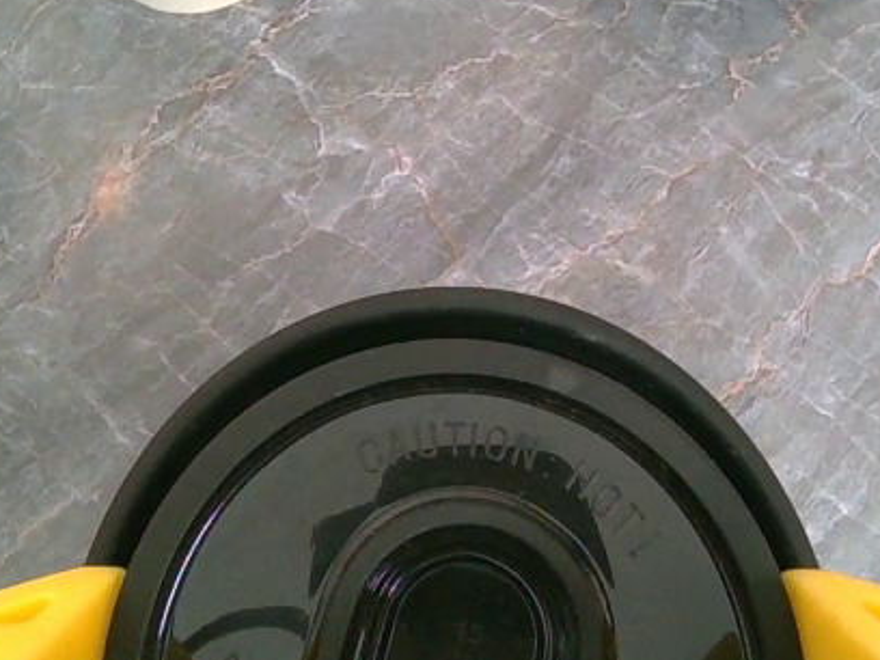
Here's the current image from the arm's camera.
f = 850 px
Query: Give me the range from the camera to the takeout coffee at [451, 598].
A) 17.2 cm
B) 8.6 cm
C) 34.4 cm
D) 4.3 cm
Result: B
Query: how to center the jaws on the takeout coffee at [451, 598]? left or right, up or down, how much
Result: 0.0 cm right, 0.7 cm up
